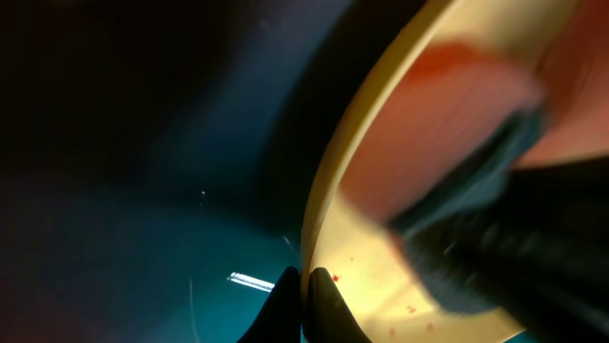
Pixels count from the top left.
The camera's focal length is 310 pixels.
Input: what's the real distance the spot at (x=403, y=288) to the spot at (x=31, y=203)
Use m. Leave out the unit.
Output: 0.14
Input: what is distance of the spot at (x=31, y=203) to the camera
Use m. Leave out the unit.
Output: 0.08
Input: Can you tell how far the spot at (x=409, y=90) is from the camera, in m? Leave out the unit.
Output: 0.10
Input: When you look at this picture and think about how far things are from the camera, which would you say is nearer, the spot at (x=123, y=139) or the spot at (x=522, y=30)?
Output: spot at (x=123, y=139)
